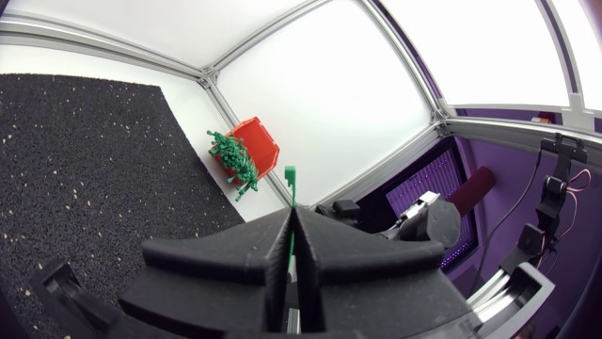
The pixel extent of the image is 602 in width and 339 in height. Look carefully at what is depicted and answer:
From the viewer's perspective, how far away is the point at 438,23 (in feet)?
1.52

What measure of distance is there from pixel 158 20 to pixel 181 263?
1.861 feet

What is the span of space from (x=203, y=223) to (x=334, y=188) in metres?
0.62

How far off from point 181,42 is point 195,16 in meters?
0.11

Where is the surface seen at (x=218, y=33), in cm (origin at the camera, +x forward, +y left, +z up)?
(61.3, 24.9, 40.7)

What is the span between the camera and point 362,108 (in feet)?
2.64

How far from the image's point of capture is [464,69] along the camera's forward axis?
485mm

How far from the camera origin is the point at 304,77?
2.613ft

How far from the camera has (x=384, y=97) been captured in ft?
2.59

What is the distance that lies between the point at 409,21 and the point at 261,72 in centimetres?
61.4

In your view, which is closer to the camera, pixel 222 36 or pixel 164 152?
pixel 164 152

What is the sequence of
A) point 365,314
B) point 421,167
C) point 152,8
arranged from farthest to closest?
point 421,167, point 152,8, point 365,314

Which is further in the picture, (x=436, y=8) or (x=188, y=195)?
(x=436, y=8)

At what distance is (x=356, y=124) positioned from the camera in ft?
2.68

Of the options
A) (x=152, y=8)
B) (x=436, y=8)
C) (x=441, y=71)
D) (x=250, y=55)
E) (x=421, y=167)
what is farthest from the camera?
(x=421, y=167)

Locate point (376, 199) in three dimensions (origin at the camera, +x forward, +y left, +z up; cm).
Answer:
(200.7, -85.7, -46.3)

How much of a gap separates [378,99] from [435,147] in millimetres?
2263

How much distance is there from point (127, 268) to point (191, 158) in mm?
294

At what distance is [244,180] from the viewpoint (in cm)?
44.9

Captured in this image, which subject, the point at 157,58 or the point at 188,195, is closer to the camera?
the point at 188,195

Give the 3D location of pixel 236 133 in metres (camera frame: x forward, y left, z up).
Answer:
(0.579, 0.154, 0.056)

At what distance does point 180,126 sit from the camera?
17.59 inches

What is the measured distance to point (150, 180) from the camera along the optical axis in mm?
280
